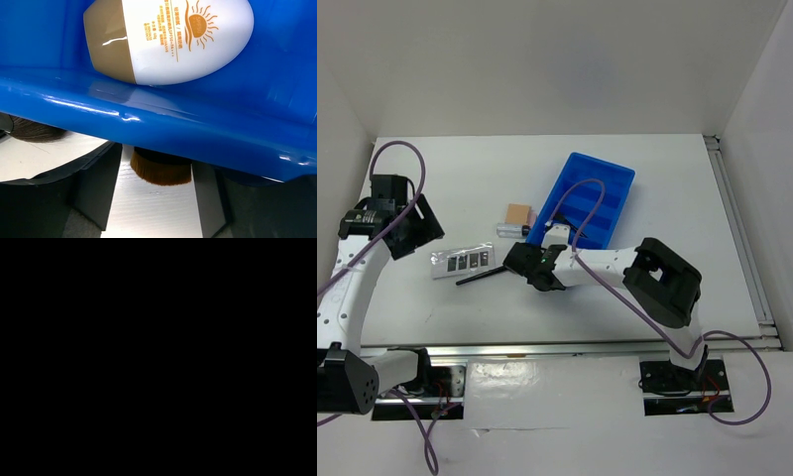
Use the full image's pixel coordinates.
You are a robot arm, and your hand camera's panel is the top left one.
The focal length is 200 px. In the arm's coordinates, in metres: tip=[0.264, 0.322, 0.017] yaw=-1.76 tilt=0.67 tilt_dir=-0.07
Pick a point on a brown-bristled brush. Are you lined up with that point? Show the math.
Brown-bristled brush: at (161, 171)
Where the gripper would land if lowered vertically: (155, 142)
Error right in the picture ≈ 0.007 m
Error up in the picture ≈ -0.014 m
Picture right, in the arm's axes = (cos(yaw), sin(yaw)) = (cos(-1.76), sin(-1.76)) = (-0.188, -0.982)
Picture up, in the arm's axes = (-sin(yaw), cos(yaw)) = (0.982, -0.188)
Move = error right · picture right + error up · picture up = 0.007 · (-0.188, -0.982) + (-0.014) · (0.982, -0.188) = (-0.015, -0.004) m
New position = tip + move = (0.264, 0.322) + (-0.015, -0.004) = (0.249, 0.318) m
Length of the move = √((-0.015)² + (-0.004)²) = 0.016 m
Lined up (within 0.02 m)? 0.016 < 0.02, so yes
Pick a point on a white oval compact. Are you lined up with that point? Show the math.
White oval compact: at (168, 40)
Where the gripper would land if lowered vertically: (155, 142)
Error right in the picture ≈ 0.011 m
Error up in the picture ≈ 0.069 m
Picture right, in the arm's axes = (cos(yaw), sin(yaw)) = (cos(-1.76), sin(-1.76)) = (-0.188, -0.982)
Picture up, in the arm's axes = (-sin(yaw), cos(yaw)) = (0.982, -0.188)
Move = error right · picture right + error up · picture up = 0.011 · (-0.188, -0.982) + 0.069 · (0.982, -0.188) = (0.066, -0.024) m
New position = tip + move = (0.264, 0.322) + (0.066, -0.024) = (0.330, 0.298) m
Length of the move = √(0.066² + (-0.024)²) = 0.070 m
Lined up (within 0.02 m)? 0.070 ≥ 0.02, so no
